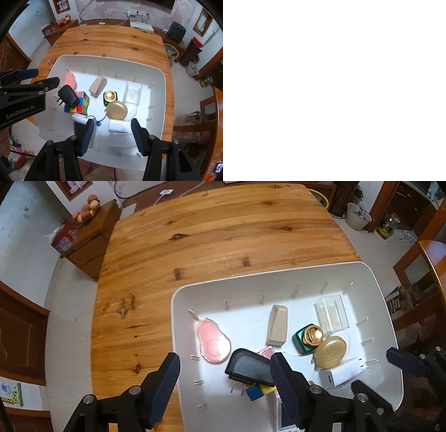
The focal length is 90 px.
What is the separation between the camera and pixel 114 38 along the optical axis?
0.340 m

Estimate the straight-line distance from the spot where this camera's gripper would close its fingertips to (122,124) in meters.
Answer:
0.066

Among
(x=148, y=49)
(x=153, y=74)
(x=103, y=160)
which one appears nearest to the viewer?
(x=103, y=160)

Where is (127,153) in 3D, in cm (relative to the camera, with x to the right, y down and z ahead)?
(4.1, 15.4, 20.2)

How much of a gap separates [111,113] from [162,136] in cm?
17.5

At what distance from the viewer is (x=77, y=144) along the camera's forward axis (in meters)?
0.069

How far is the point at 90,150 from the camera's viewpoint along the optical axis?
0.619 feet

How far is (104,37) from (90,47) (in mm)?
100

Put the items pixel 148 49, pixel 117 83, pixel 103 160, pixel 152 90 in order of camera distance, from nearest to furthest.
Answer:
1. pixel 103 160
2. pixel 152 90
3. pixel 117 83
4. pixel 148 49

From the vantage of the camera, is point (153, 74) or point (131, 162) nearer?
point (131, 162)

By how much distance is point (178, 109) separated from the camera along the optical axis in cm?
86.5

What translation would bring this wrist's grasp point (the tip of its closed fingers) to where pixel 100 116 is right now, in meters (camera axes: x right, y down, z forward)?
(-0.033, 0.010, 0.091)

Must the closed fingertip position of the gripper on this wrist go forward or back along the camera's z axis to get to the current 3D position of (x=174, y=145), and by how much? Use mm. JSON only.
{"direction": "back", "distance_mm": 72}

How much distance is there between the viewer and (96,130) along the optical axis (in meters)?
0.224

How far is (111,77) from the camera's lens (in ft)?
0.878

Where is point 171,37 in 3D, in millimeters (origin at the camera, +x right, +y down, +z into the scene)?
(838, -888, 787)

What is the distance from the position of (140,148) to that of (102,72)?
233 millimetres

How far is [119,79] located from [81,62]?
0.431ft

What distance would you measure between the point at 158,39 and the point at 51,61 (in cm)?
57.4

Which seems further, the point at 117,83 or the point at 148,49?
the point at 148,49

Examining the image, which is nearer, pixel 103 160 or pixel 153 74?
pixel 103 160

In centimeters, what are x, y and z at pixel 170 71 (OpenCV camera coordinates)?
(23.7, -11.2, 28.7)

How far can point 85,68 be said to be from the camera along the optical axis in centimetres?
25.5

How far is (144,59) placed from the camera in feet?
0.986

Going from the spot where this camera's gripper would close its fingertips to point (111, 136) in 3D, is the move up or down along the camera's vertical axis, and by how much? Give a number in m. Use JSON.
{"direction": "down", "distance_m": 0.045}

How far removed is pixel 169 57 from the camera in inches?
32.44

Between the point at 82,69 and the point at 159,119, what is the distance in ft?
0.864
